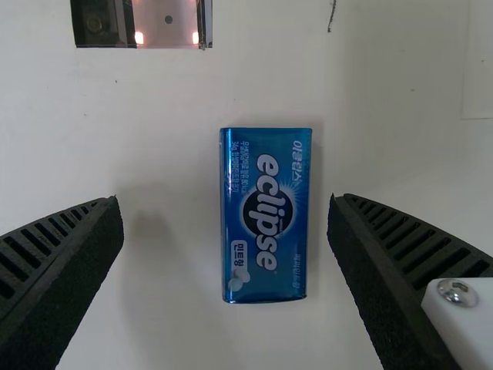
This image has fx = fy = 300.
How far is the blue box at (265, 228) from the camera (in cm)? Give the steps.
Actual size ~ 7.6 cm
Opposite edges: (265, 128), (265, 301)
Apparent size = 301 - 128 = 173 px
Distance = focal length * actual size / apparent size = 300 * 7.6 / 173 = 13.2 cm
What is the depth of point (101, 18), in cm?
12.8
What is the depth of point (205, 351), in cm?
15.7
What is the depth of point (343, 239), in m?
0.10
